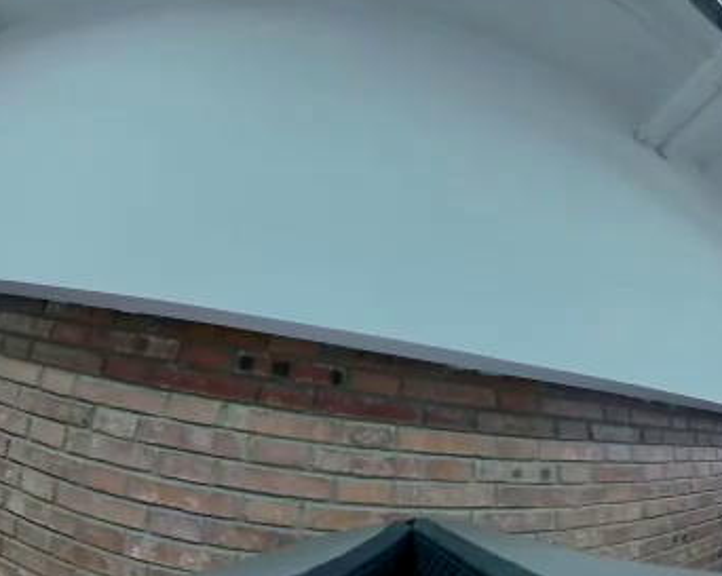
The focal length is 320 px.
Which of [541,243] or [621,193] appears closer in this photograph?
[541,243]

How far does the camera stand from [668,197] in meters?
1.115

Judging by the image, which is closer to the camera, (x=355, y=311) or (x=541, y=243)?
(x=355, y=311)

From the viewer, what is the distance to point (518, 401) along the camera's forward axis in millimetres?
697

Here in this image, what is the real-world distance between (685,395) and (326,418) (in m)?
1.047

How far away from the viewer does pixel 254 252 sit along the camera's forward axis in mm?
642

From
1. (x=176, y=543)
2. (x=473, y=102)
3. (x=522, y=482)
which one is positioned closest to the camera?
(x=176, y=543)

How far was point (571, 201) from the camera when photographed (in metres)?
0.893

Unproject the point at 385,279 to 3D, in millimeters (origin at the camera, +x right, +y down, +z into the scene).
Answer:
(48, -18, 650)

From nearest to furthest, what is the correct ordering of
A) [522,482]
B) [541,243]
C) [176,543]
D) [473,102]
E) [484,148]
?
1. [176,543]
2. [522,482]
3. [541,243]
4. [484,148]
5. [473,102]

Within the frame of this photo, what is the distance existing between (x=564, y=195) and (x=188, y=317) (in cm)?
107.6

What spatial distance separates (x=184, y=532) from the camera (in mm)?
483

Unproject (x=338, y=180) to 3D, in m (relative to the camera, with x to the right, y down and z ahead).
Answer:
(-0.053, -0.252, 0.763)

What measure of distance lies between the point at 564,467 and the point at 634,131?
1783 millimetres

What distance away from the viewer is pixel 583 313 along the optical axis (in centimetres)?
69.5

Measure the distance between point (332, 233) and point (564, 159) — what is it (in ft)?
2.935

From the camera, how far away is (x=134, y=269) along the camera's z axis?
23.49 inches

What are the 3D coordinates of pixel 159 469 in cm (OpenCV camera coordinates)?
(-43.2, 34.7, 54.0)

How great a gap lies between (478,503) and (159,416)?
732 millimetres

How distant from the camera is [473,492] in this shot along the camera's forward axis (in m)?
0.579

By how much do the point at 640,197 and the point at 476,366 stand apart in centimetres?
110.9

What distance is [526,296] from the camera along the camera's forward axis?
27.02 inches

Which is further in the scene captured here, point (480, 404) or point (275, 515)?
point (480, 404)
